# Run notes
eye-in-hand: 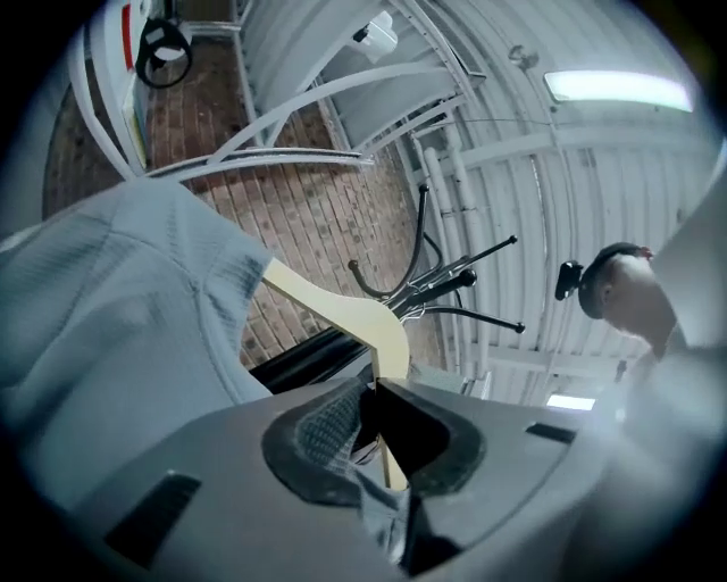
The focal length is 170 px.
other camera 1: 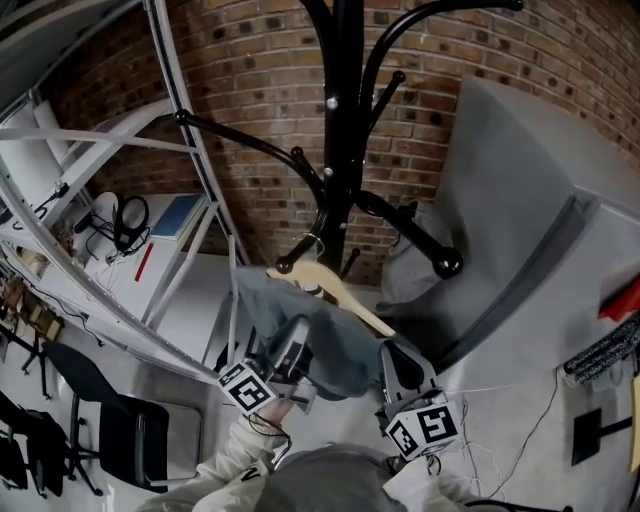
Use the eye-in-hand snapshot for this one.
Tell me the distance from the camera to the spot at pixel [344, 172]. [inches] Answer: 32.3
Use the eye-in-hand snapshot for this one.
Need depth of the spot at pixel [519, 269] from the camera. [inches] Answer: 48.6
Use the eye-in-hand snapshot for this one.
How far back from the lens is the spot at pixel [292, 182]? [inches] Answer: 24.9
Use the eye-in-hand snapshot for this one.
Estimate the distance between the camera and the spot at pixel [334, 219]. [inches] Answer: 31.0
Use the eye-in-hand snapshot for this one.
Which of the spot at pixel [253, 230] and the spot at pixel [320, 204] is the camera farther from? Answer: spot at pixel [320, 204]
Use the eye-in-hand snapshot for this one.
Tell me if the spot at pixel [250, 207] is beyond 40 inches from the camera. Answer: nope
